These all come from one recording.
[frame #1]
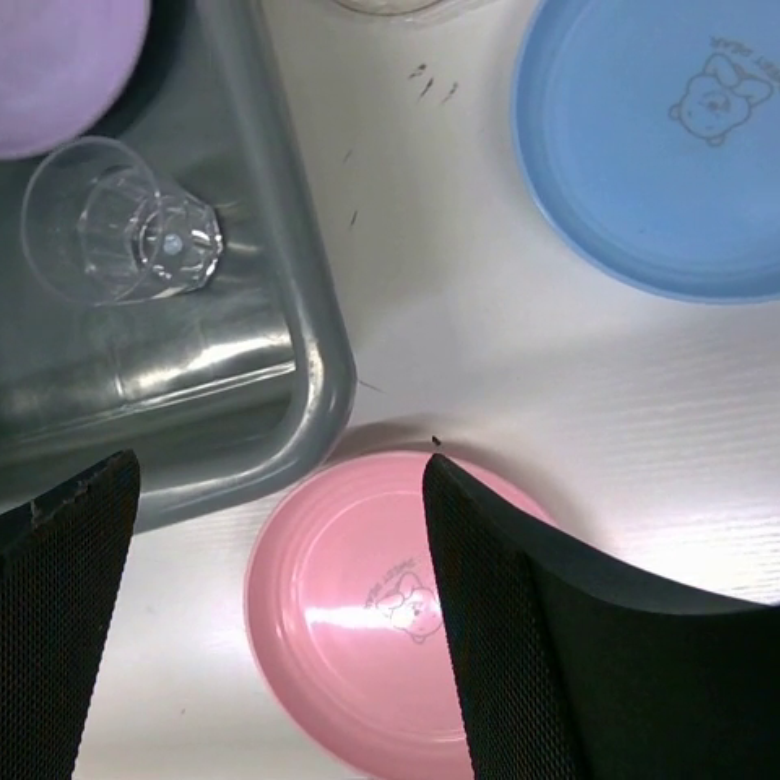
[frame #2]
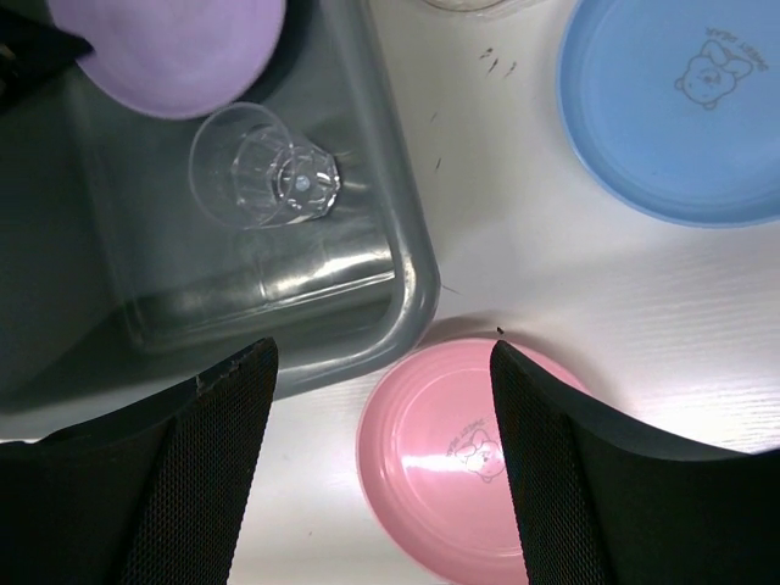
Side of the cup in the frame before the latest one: left.
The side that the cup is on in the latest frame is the left.
